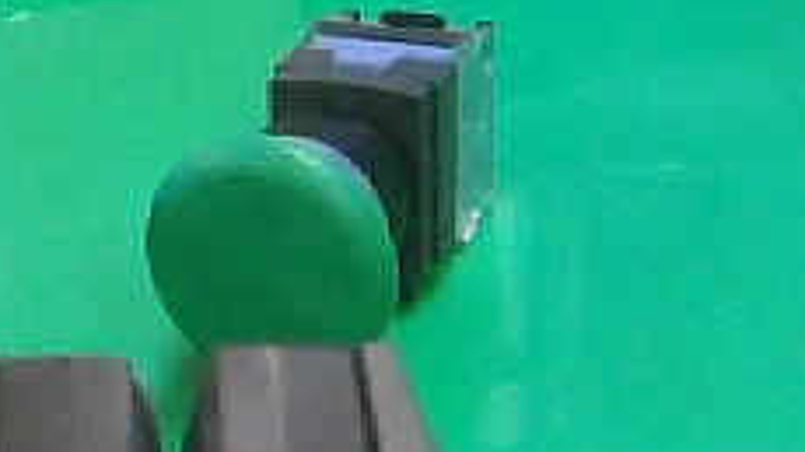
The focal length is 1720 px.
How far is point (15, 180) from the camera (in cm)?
33.9
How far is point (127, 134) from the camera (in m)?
0.352
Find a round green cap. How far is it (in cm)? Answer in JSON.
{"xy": [267, 229], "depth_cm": 25.1}
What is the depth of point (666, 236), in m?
0.293
